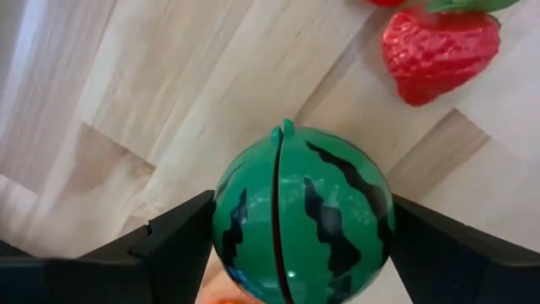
Question: how far is the hand from the small toy watermelon at the finger tips
[cm]
Answer: 3.4

